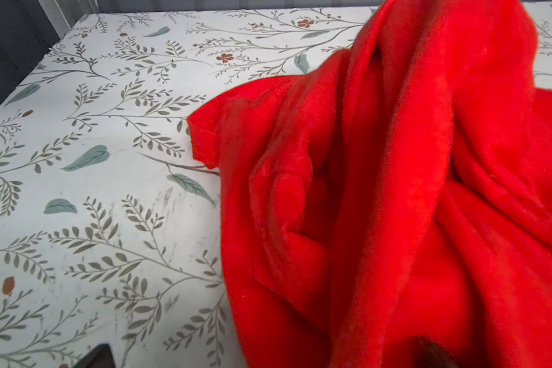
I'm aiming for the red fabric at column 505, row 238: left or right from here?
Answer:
From what I can see, right.
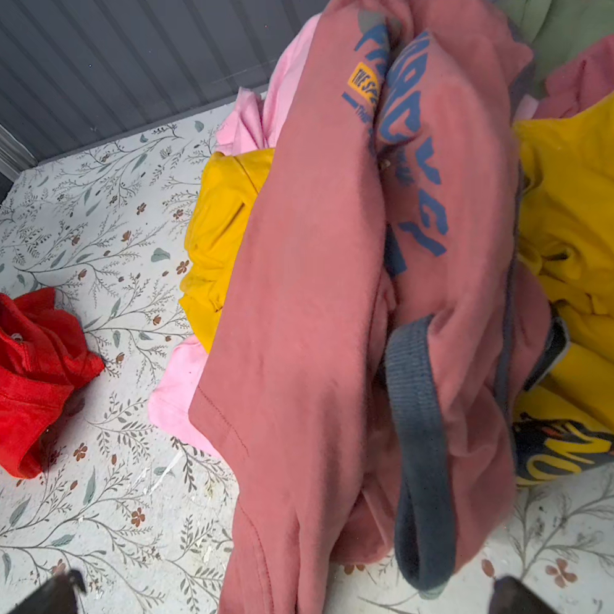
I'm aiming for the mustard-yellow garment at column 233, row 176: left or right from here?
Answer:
From what I can see, left.
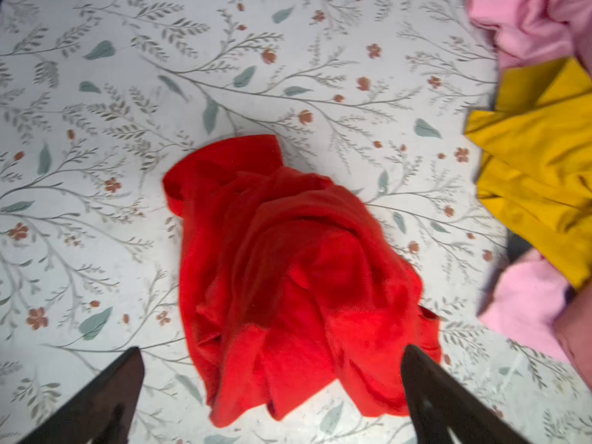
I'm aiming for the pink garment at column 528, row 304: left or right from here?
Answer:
From what I can see, right.
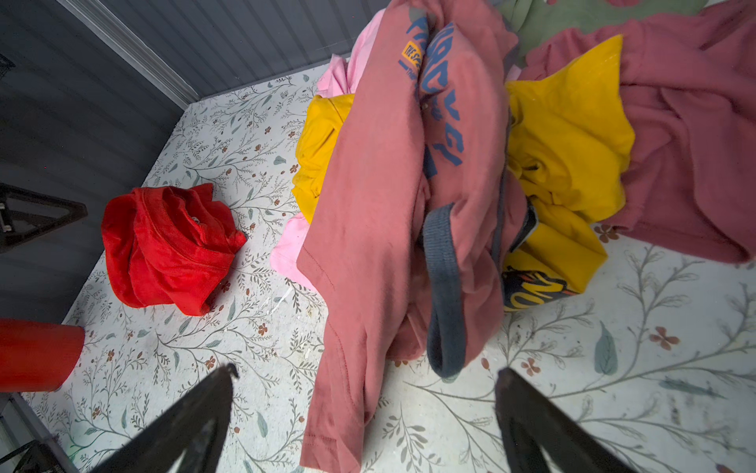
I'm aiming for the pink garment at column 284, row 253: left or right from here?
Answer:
From what I can see, left.
